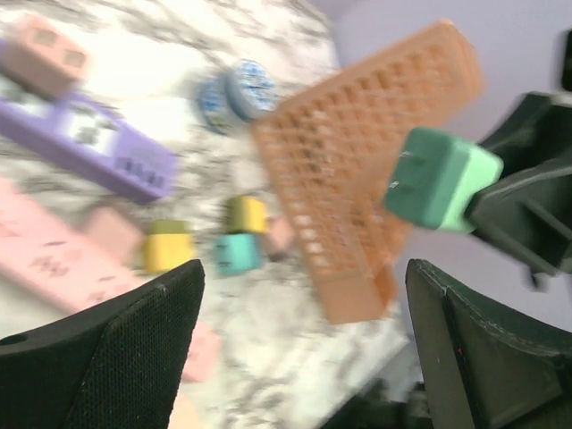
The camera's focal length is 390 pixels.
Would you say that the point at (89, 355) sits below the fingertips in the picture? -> Yes.
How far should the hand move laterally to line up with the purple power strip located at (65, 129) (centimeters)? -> I need to move sideways to line up with the purple power strip located at (65, 129), and the move is 17.9 cm to the left.
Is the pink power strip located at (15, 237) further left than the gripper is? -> yes
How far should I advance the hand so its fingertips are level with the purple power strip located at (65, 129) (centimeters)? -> In the gripper's forward direction, the gap from the tips to the purple power strip located at (65, 129) measures 14.9 cm.
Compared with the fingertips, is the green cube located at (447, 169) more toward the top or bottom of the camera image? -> The green cube located at (447, 169) is closer to the top edge than the fingertips.
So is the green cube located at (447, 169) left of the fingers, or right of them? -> To bring the tool in line with the green cube located at (447, 169), nudge it right.
